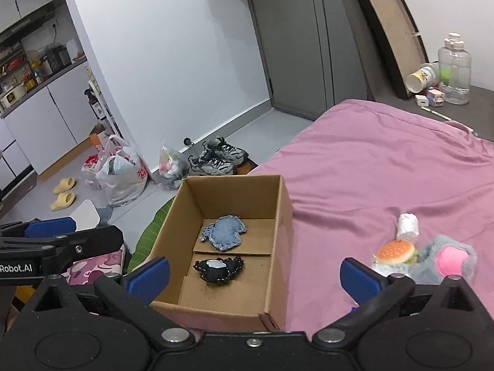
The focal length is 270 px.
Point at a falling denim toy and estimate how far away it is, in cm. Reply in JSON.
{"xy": [224, 232], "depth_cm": 40.7}
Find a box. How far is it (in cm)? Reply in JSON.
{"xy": [251, 303], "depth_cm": 33.8}
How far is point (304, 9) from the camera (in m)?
1.091
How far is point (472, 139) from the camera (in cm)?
42.7
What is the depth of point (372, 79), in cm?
67.9
